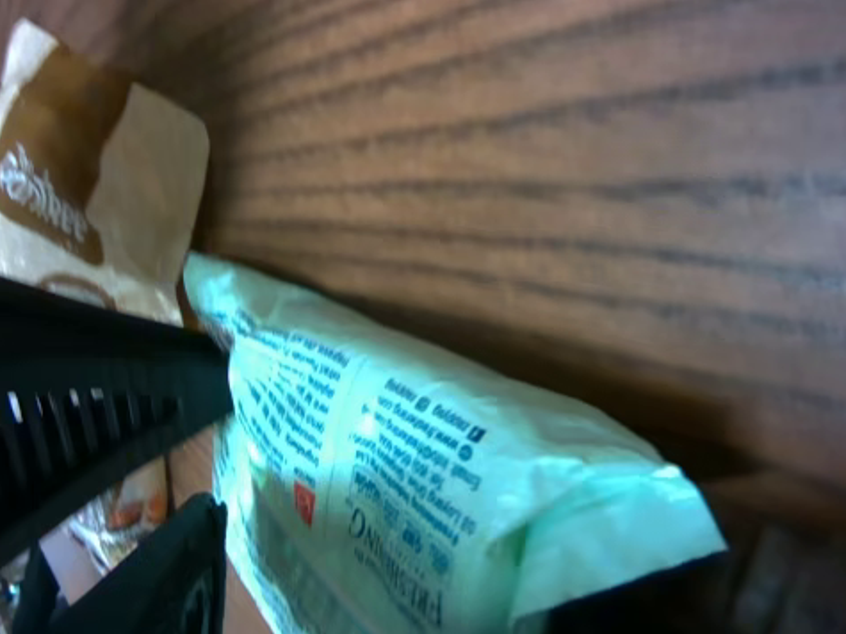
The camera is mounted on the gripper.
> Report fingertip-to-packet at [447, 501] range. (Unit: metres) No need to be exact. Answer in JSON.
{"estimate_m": 0.02}
